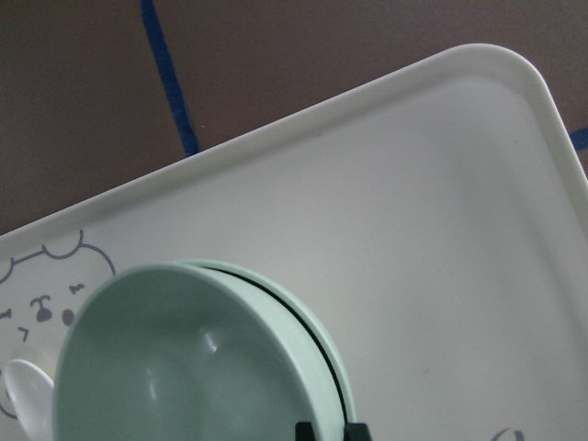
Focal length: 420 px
what is distance of point (x=161, y=187) to the camera
Answer in a sentence. I'd say 24.9 cm.
What distance is point (x=165, y=327) from the camera at? Answer in a sentence. I'd say 21.6 cm.
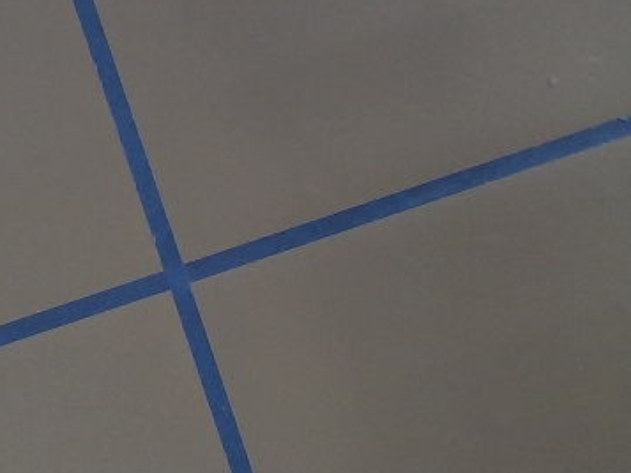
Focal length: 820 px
what is distance of point (x=559, y=247) to the camera
Answer in a sentence. I'd say 41.9 cm.
What distance is point (x=356, y=180) from the camera at? Answer in a sentence. I'd say 41.2 cm.
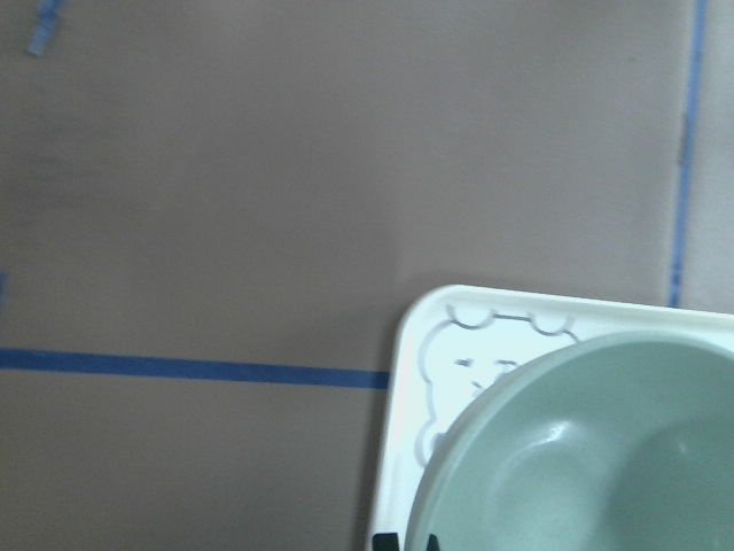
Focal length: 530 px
what is distance of point (x=36, y=46) to the camera
Answer in a sentence. I'd say 25.7 cm.
What distance is point (x=569, y=261) from the camera at? Answer in a sentence. I'd say 34.1 cm.
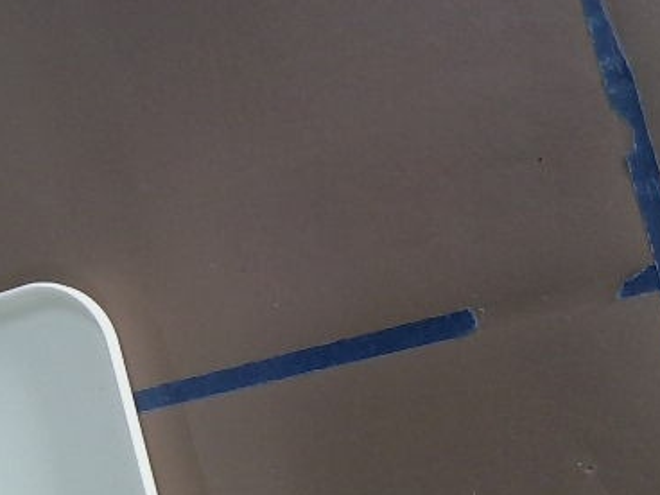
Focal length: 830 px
what is distance of point (x=76, y=45) to the camera
Answer in a sentence. I'd say 36.6 cm.
What distance is point (x=11, y=314) from the camera at? Answer in a sentence. I'd say 37.1 cm.
